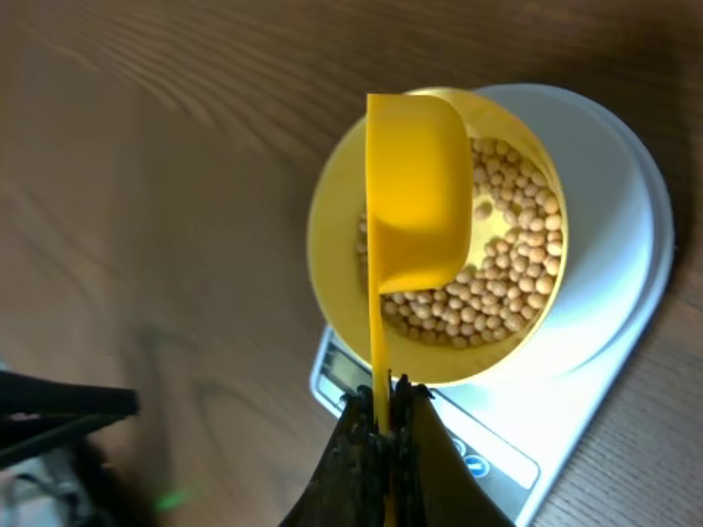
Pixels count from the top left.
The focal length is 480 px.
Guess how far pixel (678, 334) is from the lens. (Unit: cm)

20.3

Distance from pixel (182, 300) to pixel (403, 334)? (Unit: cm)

27.5

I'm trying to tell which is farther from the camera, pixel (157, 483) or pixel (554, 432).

pixel (157, 483)

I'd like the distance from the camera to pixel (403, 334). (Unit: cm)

22.4

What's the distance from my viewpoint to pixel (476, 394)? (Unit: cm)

23.8

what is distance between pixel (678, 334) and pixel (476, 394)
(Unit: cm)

9.6

